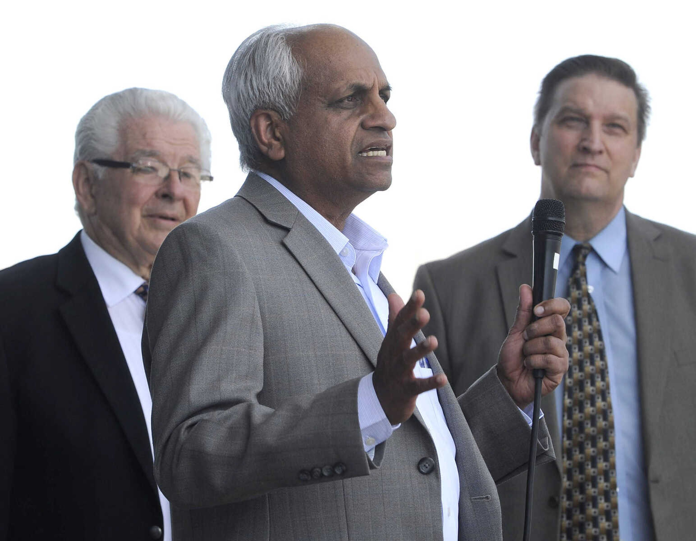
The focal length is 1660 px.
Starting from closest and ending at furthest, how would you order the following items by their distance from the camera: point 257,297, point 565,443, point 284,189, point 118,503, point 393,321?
point 393,321
point 257,297
point 284,189
point 118,503
point 565,443

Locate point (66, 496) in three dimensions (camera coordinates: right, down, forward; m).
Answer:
(-0.80, 0.64, 4.72)

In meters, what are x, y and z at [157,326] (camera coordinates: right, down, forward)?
(-0.38, 0.11, 3.31)

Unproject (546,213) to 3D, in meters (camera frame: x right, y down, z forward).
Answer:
(0.46, -0.13, 3.81)

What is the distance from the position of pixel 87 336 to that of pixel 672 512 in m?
1.98

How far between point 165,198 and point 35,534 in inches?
70.1

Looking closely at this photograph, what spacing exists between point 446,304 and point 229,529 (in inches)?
129

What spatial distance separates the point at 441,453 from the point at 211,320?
716 millimetres

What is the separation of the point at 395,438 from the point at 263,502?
0.30 meters

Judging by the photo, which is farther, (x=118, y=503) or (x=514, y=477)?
(x=514, y=477)

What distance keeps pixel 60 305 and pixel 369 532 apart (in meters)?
2.31

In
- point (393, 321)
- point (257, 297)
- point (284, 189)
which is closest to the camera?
point (393, 321)

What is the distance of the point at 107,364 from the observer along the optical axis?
5051mm

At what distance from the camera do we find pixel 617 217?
21.0ft

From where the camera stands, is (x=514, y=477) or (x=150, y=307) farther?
(x=514, y=477)

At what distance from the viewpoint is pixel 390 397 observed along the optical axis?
2.74 meters

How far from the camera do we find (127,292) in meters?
5.66

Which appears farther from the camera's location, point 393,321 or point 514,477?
point 514,477

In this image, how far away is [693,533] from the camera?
5531mm

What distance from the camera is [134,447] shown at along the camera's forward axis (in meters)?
4.81

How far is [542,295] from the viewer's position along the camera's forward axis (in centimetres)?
371

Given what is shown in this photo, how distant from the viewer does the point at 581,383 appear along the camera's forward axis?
228 inches

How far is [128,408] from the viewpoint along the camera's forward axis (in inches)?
194
